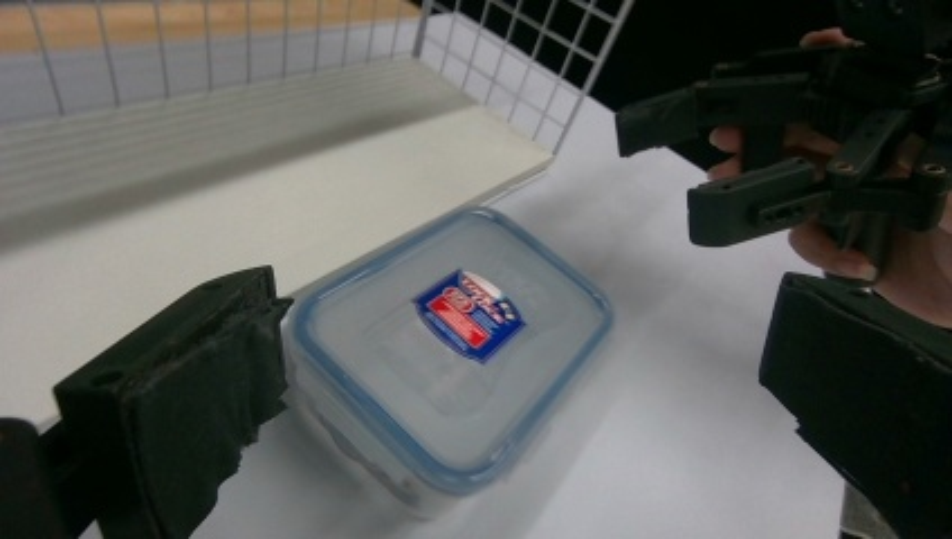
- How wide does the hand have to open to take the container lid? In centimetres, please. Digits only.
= 8.8
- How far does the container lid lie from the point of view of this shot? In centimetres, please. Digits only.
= 17.8
